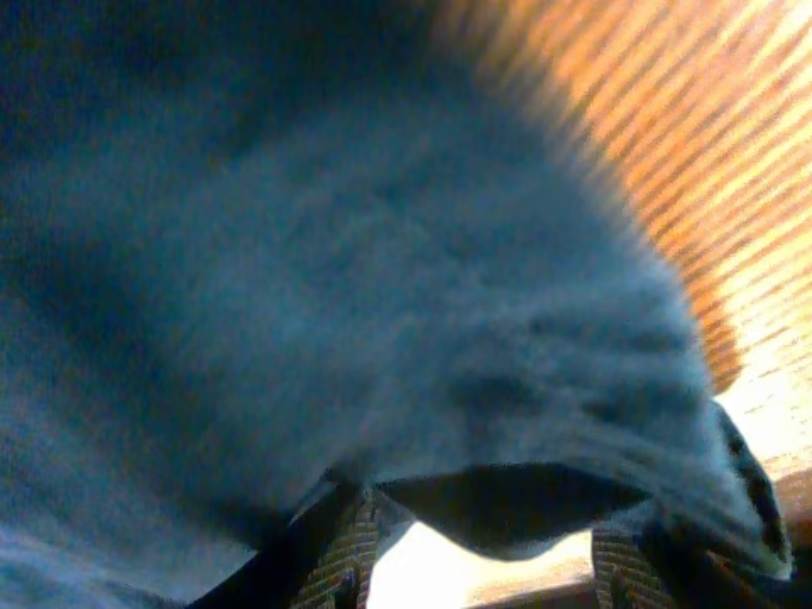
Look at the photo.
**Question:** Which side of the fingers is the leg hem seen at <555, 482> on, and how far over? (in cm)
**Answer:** 1.2 centimetres right or so.

